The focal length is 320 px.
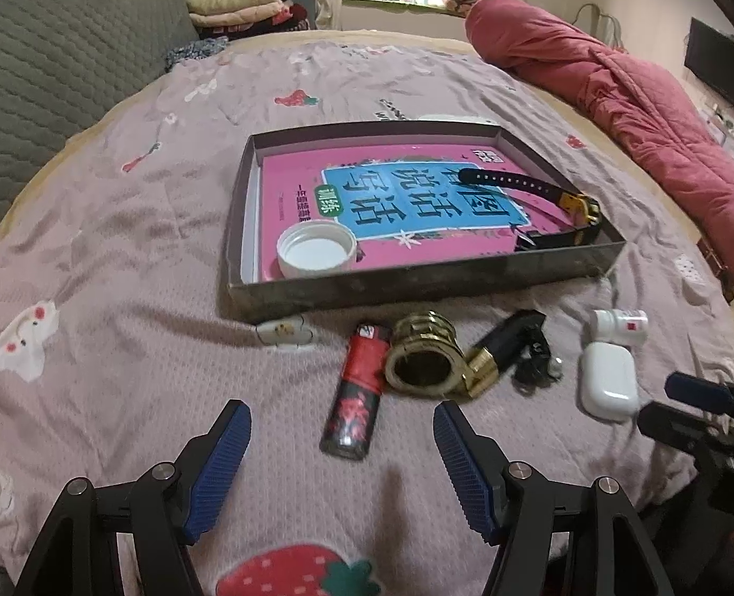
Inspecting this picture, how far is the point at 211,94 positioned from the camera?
46.6cm

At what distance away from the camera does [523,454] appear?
142mm

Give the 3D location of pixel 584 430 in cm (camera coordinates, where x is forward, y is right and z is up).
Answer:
(14.9, 13.1, -7.5)

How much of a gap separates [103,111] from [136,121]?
354 millimetres

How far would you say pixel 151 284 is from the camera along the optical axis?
0.644 ft

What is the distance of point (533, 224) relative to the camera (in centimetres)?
25.3

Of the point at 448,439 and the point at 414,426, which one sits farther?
the point at 414,426

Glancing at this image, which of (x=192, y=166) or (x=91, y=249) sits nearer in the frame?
(x=91, y=249)

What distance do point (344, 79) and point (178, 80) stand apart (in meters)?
0.381

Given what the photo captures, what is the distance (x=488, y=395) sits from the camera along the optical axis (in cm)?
16.9

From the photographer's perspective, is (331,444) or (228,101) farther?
(228,101)

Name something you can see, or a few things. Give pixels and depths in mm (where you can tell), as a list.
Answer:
- shallow dark tray (403, 280): 179 mm
- mauve strawberry-print sheet (140, 254): 217 mm
- gold case (561, 201): 253 mm
- rolled pink quilt (640, 112)
- grey quilted cover (34, 80)
- pink book (298, 206): 251 mm

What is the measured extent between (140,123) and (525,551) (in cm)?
65.3

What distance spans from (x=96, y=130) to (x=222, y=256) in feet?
1.908

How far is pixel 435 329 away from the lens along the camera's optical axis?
0.163 m

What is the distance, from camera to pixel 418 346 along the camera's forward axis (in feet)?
0.502

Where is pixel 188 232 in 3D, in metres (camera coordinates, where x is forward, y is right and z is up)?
(0.233, -0.144, 0.056)

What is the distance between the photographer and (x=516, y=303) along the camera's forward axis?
209 mm
